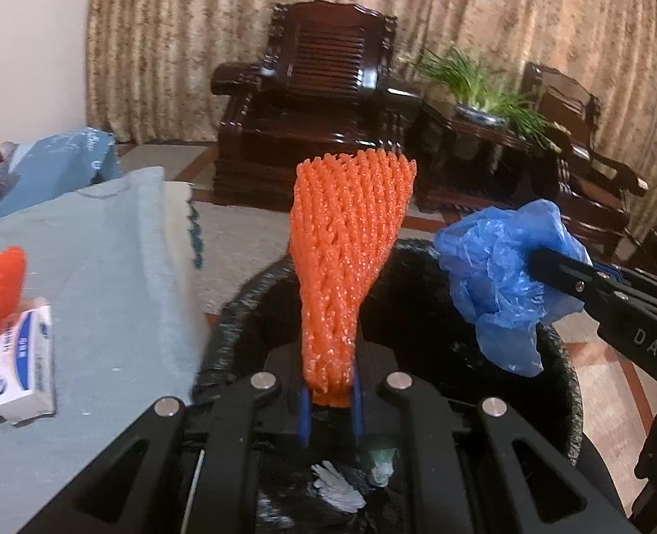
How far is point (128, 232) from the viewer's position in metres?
0.323

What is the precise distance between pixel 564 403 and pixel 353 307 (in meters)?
0.270

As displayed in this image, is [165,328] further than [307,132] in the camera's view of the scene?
No

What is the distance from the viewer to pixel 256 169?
48.20 inches

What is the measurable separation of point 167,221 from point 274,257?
29.50 inches

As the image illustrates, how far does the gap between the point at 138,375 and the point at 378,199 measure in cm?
22.5

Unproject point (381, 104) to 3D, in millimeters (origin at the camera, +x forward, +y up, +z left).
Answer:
(1082, 631, -209)

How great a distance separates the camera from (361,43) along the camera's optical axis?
54.45 inches

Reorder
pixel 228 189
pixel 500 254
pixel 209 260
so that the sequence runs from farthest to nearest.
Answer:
pixel 228 189
pixel 209 260
pixel 500 254

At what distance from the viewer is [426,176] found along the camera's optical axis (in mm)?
1457

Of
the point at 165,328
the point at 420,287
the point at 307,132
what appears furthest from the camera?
the point at 307,132

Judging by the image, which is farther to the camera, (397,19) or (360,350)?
(397,19)

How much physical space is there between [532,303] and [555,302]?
0.015m

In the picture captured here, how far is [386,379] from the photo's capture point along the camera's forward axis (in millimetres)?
80

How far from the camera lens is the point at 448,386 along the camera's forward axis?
0.367m

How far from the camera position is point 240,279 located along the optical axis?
1018mm

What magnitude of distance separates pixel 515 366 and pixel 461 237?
8.2cm

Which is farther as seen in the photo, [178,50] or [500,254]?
[178,50]

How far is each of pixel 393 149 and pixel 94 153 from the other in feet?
3.568

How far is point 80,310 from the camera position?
242 mm

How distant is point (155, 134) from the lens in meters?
1.892

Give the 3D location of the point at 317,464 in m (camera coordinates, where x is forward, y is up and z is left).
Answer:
(0.387, -0.290, 0.017)

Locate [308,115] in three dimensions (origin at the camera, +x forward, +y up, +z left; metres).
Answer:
(1.446, 0.770, 0.103)
